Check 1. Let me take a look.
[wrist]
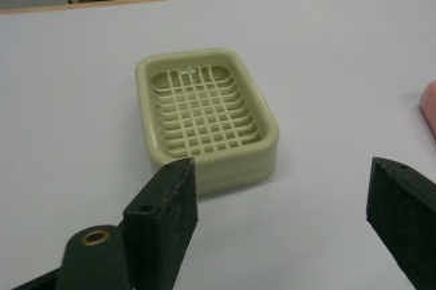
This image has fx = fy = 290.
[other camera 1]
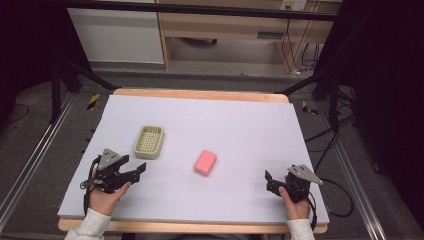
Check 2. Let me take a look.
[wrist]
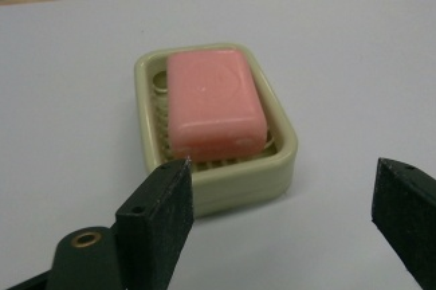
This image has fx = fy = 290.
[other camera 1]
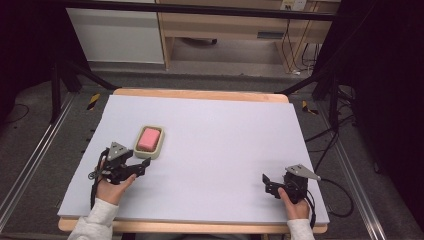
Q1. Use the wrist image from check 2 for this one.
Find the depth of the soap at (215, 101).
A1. 6.4 inches, roughly.

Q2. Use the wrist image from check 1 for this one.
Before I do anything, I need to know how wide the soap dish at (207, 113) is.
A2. Looks like 3.2 inches.

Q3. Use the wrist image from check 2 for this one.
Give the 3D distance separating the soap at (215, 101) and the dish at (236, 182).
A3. That's roughly 1.9 inches.

